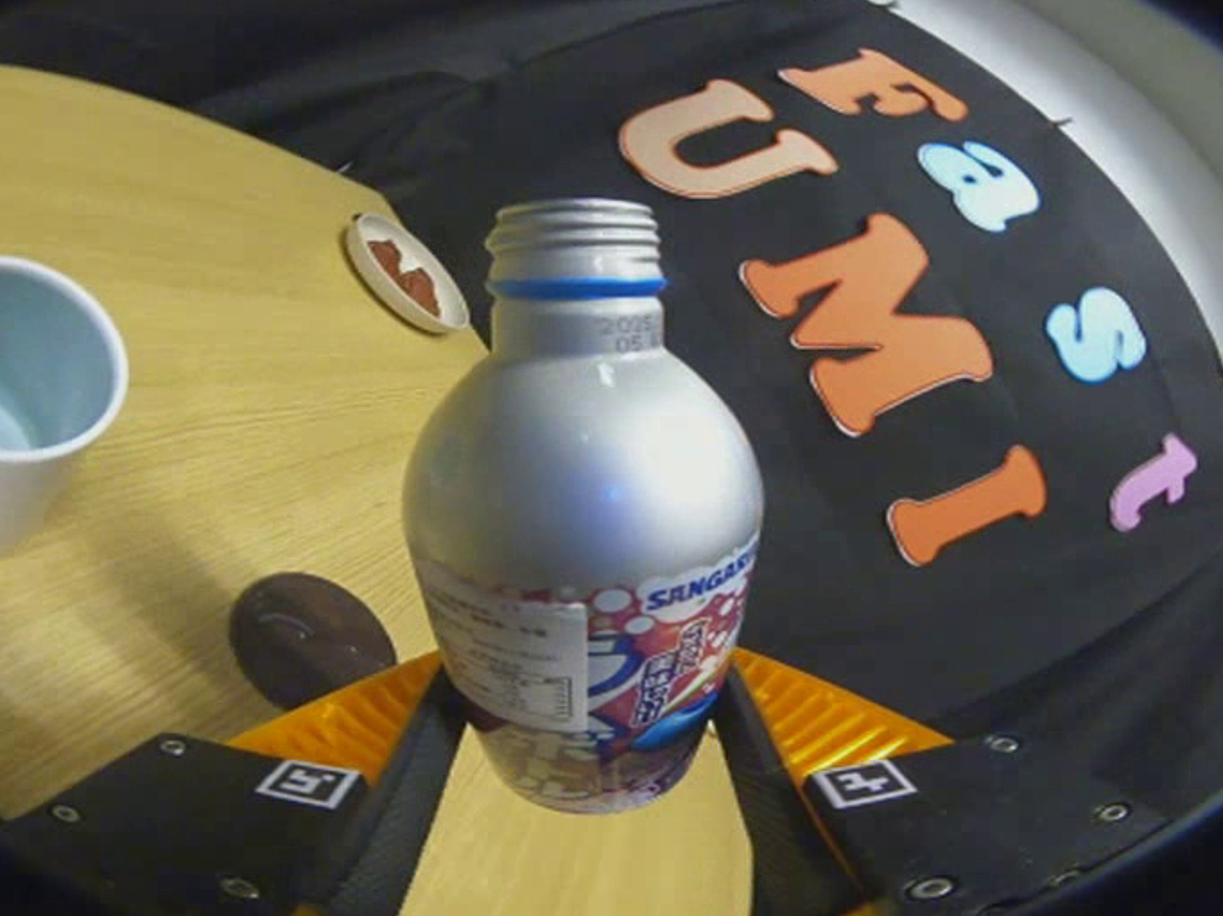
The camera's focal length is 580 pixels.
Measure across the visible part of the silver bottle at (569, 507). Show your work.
True size ~ 6.5 cm
Endpoints: (411, 553), (754, 455)
Size in the image = sqrt((754 - 411)**2 + (553 - 455)**2) = 357 px
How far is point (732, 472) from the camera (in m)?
0.099
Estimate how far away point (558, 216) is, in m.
0.088
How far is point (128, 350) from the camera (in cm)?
23.5
